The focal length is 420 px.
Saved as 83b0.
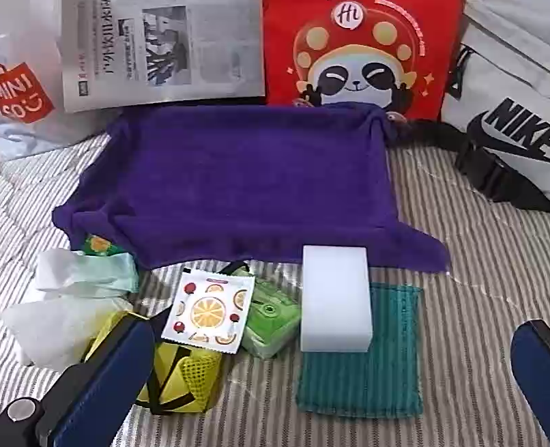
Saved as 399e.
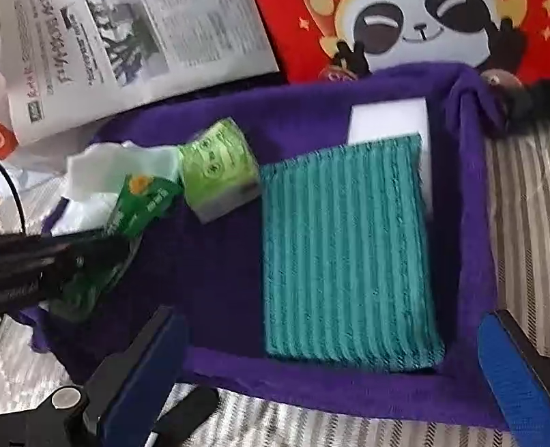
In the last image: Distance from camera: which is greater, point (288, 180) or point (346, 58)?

Point (346, 58)

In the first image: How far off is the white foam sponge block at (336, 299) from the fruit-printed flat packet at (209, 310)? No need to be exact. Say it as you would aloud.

Ninety-seven millimetres

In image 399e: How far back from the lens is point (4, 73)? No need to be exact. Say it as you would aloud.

Three hundred thirty-two millimetres

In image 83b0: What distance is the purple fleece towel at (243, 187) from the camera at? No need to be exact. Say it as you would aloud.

Four hundred sixty-two millimetres

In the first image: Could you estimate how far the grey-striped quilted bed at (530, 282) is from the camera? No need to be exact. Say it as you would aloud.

Three hundred forty-six millimetres

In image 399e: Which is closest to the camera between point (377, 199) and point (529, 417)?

Point (529, 417)

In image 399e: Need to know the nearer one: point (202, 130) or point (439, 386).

Point (439, 386)

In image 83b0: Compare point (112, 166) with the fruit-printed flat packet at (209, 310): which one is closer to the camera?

The fruit-printed flat packet at (209, 310)

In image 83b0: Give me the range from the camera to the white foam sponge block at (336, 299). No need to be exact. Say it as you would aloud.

Three hundred one millimetres

